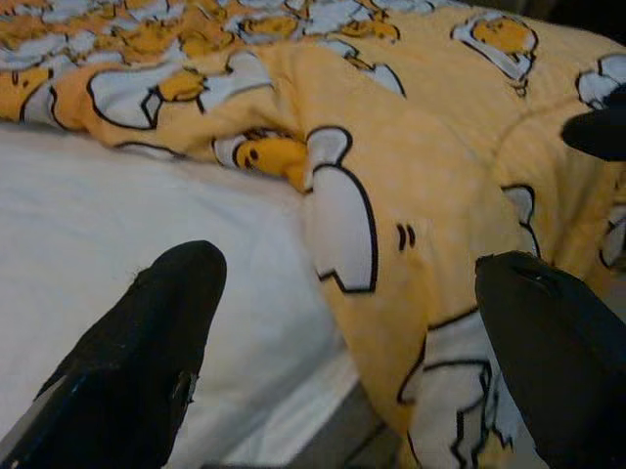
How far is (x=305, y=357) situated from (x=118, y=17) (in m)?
0.88

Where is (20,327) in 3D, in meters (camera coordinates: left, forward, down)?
(0.228, 0.309, 0.069)

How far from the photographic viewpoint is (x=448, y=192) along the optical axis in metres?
0.34

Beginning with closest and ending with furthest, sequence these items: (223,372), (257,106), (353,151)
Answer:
(223,372) → (353,151) → (257,106)

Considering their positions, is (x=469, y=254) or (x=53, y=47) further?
(x=53, y=47)

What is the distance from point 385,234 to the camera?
0.32 m

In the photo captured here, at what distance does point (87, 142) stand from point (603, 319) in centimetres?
55.5

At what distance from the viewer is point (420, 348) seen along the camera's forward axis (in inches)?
13.07

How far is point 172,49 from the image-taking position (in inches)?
26.35

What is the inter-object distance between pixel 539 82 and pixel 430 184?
13.37 inches

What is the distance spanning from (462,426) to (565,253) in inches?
16.25

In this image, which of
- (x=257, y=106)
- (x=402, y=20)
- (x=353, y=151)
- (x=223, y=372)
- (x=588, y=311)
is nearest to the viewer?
(x=588, y=311)

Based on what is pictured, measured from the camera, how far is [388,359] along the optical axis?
1.118 feet

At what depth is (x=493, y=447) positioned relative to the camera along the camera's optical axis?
1.138 feet

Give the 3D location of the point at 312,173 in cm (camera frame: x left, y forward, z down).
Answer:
(0.3, 35.9, -5.7)

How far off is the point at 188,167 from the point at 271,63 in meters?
0.17

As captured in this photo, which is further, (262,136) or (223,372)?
(262,136)

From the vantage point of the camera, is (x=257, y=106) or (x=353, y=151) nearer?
(x=353, y=151)

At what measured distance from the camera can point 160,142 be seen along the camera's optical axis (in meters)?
0.45

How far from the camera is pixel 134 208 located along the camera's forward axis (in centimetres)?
40.0

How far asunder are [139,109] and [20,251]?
19.3 centimetres

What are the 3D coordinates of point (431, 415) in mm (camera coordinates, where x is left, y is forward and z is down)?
(-96, 333, 148)

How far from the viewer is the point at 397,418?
0.37 metres
